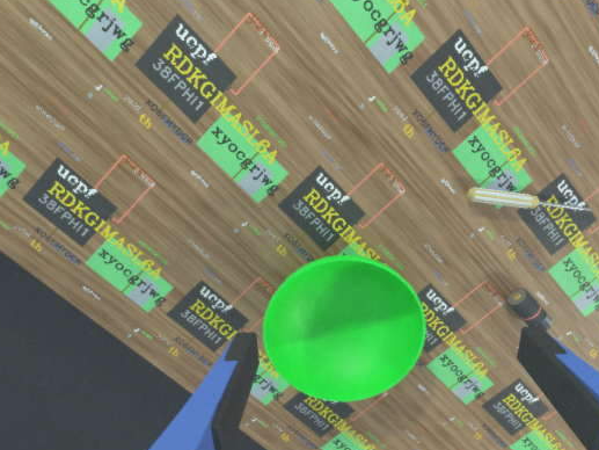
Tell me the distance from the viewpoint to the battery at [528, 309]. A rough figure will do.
roughly 36 centimeters
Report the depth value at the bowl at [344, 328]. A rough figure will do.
roughly 40 centimeters
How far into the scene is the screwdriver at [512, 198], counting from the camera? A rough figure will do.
roughly 34 centimeters
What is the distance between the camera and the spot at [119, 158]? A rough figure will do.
roughly 38 centimeters
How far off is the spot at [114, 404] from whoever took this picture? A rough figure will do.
roughly 134 centimeters
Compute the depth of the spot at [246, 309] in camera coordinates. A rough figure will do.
roughly 41 centimeters
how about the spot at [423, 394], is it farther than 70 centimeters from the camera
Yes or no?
no
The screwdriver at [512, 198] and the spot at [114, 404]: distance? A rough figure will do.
roughly 150 centimeters
